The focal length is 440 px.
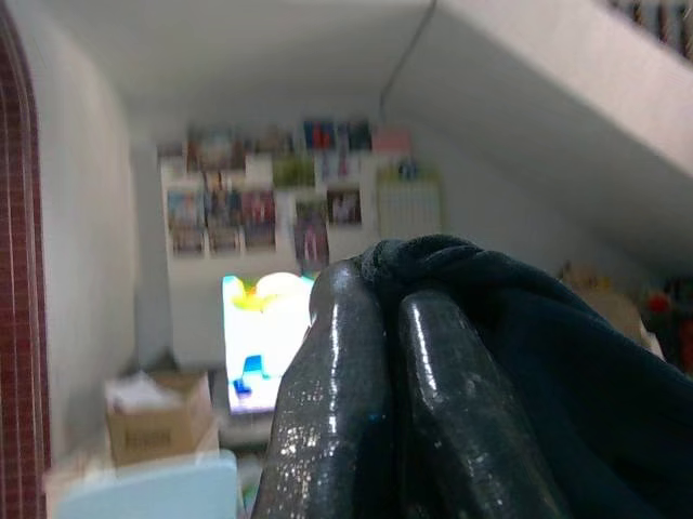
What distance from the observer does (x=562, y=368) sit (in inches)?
3.47

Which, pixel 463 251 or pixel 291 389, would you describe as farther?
pixel 463 251

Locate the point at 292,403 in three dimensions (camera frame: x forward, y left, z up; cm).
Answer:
(6.1, 0.8, -2.0)

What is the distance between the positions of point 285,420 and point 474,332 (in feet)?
0.113

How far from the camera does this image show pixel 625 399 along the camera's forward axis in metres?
0.086

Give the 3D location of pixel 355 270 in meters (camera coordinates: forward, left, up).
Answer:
(0.091, -0.001, -0.002)

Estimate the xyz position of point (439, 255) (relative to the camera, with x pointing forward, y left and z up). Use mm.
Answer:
(88, -17, 1)

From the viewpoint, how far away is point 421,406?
60 mm

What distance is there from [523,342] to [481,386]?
0.103 feet

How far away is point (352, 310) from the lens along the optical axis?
0.249 feet

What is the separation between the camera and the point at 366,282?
0.088 m

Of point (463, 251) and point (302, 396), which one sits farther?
point (463, 251)

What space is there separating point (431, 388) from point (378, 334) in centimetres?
1.5

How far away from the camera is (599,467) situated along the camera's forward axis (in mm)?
78

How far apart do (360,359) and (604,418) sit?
5.7 centimetres

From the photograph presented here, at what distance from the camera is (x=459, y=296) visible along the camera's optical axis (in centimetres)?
8.9

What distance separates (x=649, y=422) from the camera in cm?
8.4

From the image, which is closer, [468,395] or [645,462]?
[468,395]

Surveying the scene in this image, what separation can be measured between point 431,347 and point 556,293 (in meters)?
0.040

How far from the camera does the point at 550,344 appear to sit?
88mm
